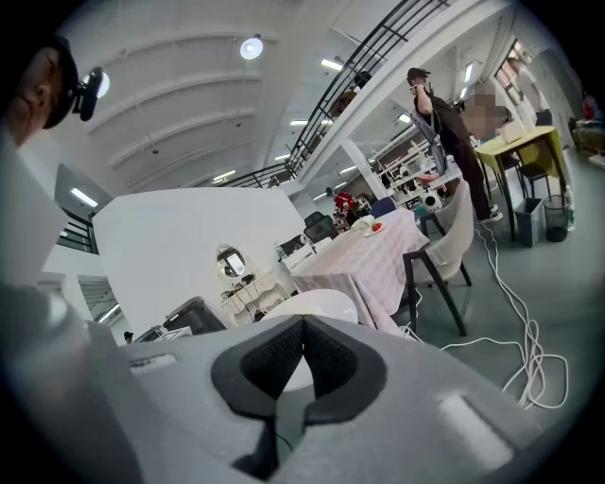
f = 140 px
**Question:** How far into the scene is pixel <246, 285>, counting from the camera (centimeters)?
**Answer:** 195.3 cm

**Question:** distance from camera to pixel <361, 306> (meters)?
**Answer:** 0.529 m

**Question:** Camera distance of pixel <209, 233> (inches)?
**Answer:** 85.5 in

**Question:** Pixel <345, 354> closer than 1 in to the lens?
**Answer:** No

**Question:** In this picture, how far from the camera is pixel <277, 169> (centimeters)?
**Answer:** 483.6 cm

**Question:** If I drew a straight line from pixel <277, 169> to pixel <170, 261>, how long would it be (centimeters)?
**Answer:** 443.2 cm

